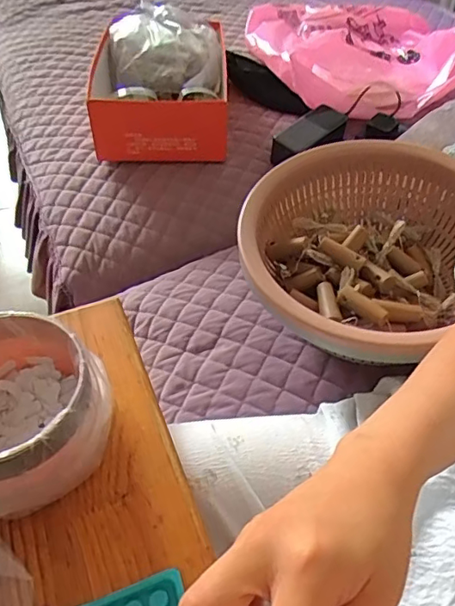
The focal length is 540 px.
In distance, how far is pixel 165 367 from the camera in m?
0.606

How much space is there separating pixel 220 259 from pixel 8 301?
2.342 feet

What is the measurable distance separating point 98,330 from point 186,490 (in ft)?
0.552

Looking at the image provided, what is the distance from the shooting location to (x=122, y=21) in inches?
32.53

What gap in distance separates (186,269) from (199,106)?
22.9cm

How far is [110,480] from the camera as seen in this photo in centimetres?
40.7

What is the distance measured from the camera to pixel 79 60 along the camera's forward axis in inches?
40.56

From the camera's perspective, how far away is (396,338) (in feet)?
1.476

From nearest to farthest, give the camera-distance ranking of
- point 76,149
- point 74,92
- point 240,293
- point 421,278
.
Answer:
point 421,278
point 240,293
point 76,149
point 74,92

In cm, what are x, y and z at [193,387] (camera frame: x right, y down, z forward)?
(-3.5, 8.8, 57.8)

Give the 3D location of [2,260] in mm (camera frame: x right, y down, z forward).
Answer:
(-542, -105, 1343)

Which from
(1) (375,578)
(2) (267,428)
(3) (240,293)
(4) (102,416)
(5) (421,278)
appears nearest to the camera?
(1) (375,578)

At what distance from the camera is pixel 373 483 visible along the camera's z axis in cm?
25.0

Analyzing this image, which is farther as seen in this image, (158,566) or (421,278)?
(421,278)

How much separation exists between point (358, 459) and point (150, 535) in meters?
0.184

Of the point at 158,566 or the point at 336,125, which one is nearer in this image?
the point at 158,566

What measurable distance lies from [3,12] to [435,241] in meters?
1.114

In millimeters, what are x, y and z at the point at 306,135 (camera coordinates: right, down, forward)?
(117, -248, 782)

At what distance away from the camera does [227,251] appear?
0.721 meters

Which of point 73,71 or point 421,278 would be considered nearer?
point 421,278

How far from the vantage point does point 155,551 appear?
376mm

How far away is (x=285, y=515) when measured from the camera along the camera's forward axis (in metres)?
0.231

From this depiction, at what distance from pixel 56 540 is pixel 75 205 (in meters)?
0.505
